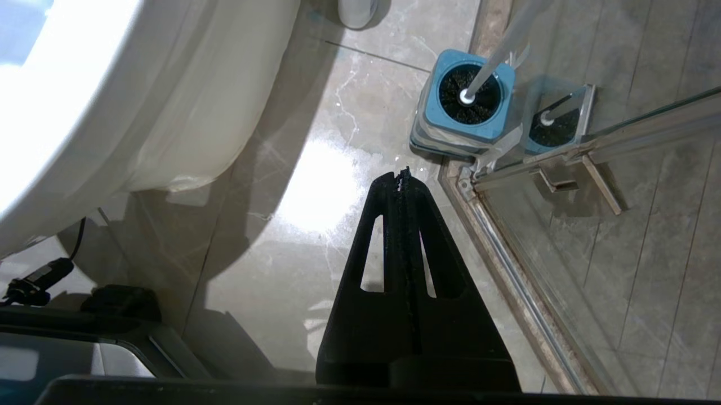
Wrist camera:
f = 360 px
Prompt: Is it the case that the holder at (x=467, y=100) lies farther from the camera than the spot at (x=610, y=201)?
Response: yes

